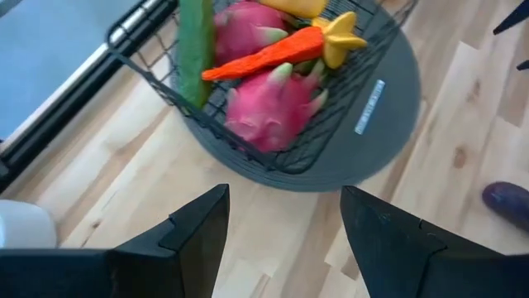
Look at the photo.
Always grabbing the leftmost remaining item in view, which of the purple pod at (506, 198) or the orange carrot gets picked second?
The purple pod.

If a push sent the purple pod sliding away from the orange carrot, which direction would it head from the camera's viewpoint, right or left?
Right.

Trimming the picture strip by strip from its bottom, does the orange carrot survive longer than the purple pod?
Yes.

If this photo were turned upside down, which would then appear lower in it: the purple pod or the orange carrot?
The orange carrot.

